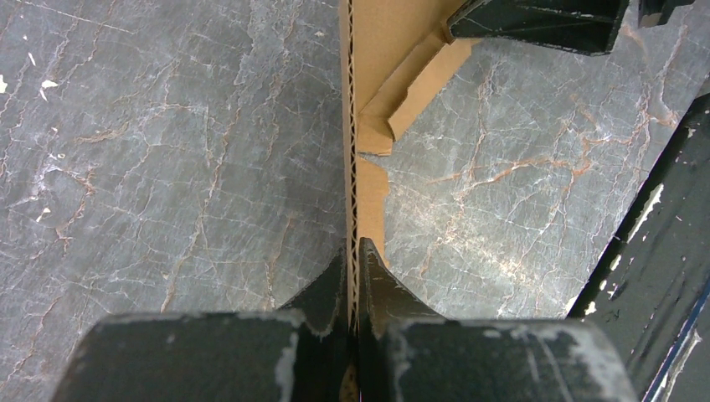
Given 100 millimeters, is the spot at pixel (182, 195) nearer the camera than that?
no

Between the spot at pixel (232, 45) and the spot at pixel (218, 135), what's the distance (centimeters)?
approx 5.5 centimeters

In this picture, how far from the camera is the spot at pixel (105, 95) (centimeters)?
I'd say 20.7 centimeters.

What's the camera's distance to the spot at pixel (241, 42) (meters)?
0.217 meters from the camera.

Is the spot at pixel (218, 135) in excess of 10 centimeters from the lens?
yes

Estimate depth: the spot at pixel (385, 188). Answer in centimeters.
Looks like 21.7 centimeters.

